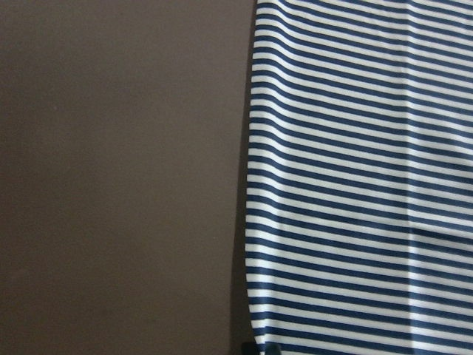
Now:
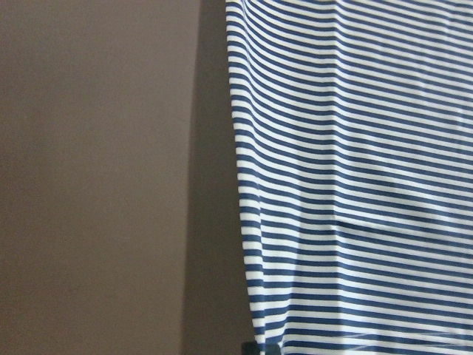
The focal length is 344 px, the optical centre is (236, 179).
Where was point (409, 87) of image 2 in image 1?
out of view
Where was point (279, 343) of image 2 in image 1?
out of view
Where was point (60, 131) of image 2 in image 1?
[86, 127]
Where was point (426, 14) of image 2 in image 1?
out of view
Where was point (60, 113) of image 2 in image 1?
[87, 104]
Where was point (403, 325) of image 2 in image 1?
out of view
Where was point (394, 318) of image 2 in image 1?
out of view
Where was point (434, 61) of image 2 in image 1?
out of view
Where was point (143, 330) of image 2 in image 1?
out of view
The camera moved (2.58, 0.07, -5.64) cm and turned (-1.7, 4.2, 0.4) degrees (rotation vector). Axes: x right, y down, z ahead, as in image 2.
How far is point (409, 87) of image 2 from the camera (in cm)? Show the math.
In image 1: out of view, so can't triangulate
Depth ≈ 28.9 cm
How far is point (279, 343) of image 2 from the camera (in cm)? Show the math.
In image 1: out of view, so can't triangulate
Depth ≈ 20.4 cm
